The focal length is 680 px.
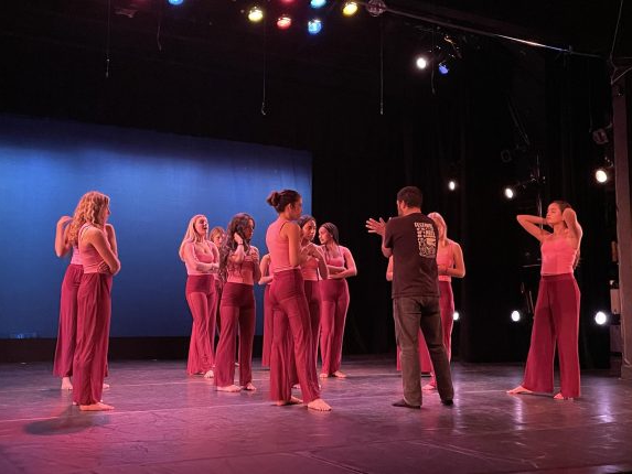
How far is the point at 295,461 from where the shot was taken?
10.3 ft

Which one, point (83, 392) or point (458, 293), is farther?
point (458, 293)

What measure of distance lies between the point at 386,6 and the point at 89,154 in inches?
173

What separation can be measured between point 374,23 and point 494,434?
7.16 meters

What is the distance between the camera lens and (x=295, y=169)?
34.6ft

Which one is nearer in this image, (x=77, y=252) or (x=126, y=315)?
(x=77, y=252)

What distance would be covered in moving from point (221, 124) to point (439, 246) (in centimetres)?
441

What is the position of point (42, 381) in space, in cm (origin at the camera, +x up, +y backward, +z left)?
(-138, -645, 260)

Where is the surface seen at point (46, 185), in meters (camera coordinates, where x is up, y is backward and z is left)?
(0.67, -8.84, 3.50)

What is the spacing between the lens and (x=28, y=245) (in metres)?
8.70

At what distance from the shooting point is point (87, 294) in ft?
14.7

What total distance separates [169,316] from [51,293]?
1602 mm

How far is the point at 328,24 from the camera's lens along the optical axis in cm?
941

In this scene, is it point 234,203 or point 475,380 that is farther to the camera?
point 234,203

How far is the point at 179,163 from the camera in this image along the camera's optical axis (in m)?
9.75

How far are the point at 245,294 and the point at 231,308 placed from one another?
173mm

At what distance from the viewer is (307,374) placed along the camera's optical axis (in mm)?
4761

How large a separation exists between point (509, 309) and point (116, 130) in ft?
19.7

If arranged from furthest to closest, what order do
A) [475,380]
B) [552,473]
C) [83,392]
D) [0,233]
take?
[0,233] → [475,380] → [83,392] → [552,473]

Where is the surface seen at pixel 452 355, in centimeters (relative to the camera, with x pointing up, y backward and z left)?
(-184, -1059, -212)

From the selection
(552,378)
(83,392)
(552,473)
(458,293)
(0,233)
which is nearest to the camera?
(552,473)

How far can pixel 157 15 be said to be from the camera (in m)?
8.76

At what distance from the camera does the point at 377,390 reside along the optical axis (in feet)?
19.7
